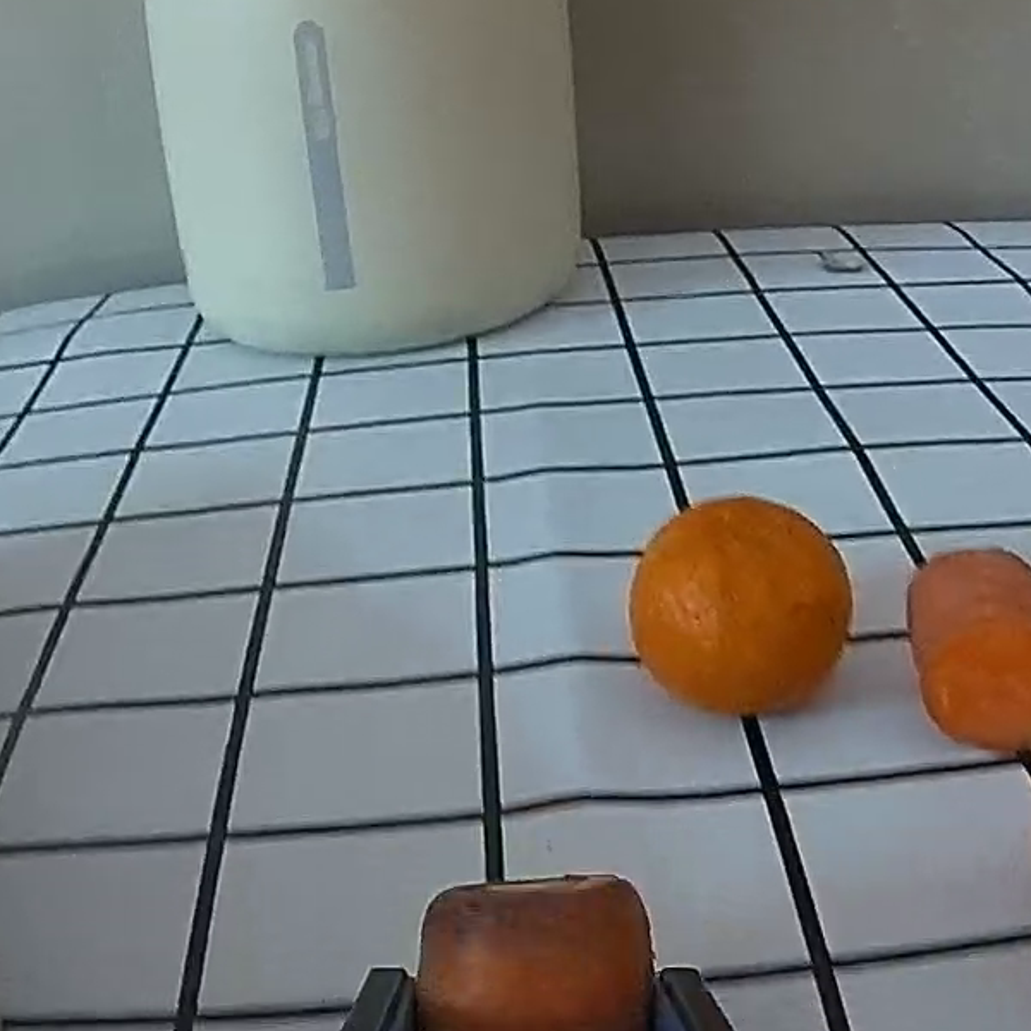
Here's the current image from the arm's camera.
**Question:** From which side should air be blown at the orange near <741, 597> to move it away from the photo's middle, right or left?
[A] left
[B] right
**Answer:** A

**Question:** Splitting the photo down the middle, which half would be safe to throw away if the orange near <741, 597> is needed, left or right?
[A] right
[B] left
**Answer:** B

